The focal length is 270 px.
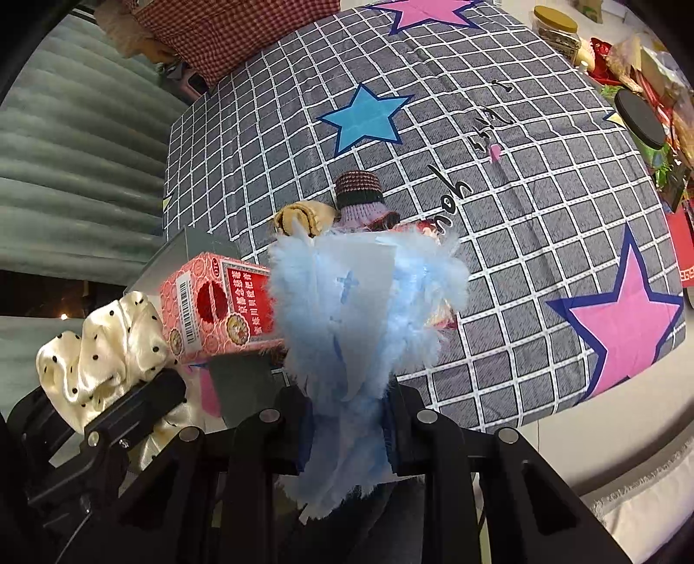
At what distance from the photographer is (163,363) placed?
0.277 ft

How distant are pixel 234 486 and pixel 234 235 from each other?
365 millimetres

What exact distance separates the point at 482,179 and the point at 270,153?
0.967 ft

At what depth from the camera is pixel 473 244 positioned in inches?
9.81

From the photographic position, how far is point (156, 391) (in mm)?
80

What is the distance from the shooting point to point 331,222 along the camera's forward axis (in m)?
0.28

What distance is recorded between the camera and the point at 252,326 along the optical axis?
20.4 centimetres

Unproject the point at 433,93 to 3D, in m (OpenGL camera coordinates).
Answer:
(0.109, 0.266, -0.264)

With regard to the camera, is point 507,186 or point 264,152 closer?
point 507,186

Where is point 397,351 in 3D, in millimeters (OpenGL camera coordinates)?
(15, -17, -83)

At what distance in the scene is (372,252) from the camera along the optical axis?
81 millimetres

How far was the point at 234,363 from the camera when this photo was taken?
0.868 feet

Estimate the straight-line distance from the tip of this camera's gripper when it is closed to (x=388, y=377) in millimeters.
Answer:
45

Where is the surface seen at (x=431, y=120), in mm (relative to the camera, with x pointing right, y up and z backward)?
(100, 216, -267)

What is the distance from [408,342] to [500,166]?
264 millimetres

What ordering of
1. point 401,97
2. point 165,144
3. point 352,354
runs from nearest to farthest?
1. point 352,354
2. point 401,97
3. point 165,144

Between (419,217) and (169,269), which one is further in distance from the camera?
(169,269)

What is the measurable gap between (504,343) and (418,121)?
10.84 inches

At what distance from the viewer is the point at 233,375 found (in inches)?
10.04

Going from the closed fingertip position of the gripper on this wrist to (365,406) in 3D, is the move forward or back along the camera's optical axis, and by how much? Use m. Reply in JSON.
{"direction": "back", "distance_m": 0.043}

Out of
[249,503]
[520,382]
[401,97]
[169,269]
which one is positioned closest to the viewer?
[249,503]

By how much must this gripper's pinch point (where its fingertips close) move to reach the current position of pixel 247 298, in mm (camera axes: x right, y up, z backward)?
(-85, 35, -78)

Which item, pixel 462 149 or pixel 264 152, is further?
pixel 264 152

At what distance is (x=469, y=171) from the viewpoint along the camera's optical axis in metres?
0.25

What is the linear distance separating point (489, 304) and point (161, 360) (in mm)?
264

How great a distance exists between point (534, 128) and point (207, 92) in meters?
0.66

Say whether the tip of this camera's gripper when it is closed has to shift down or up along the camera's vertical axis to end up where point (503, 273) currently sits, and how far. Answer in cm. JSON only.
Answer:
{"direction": "up", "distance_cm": 5.9}
